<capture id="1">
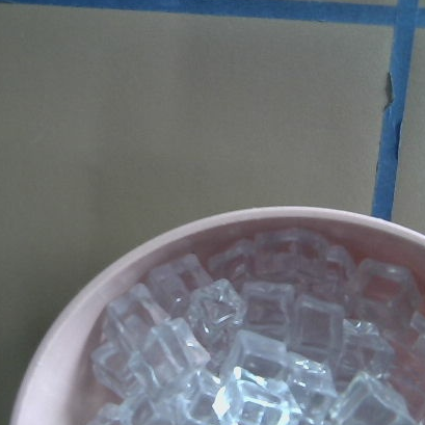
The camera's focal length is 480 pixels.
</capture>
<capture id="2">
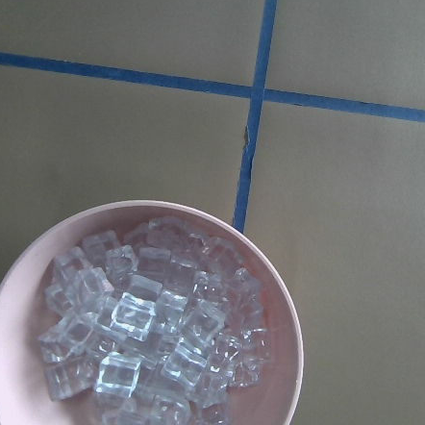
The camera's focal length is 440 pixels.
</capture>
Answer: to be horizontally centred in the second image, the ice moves right.
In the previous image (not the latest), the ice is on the right.
